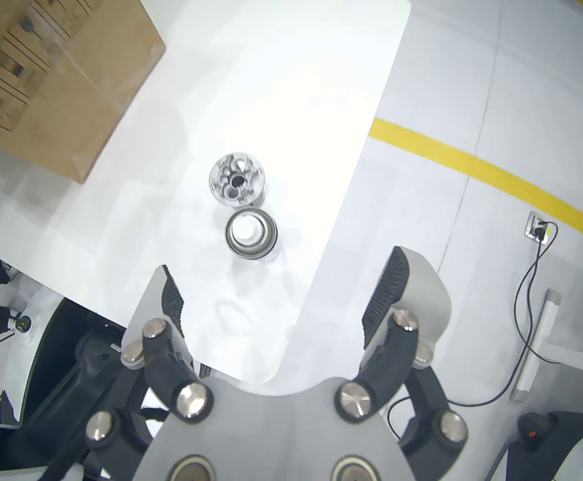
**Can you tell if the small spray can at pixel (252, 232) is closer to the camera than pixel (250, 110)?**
yes

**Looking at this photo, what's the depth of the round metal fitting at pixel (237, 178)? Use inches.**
About 9.1 inches from the camera.

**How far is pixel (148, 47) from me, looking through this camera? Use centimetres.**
Close to 27.7 centimetres.

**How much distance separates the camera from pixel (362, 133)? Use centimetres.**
I'd estimate 29.1 centimetres.

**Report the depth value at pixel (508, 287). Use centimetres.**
Somewhere near 86.2 centimetres.

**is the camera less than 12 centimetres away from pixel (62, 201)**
no

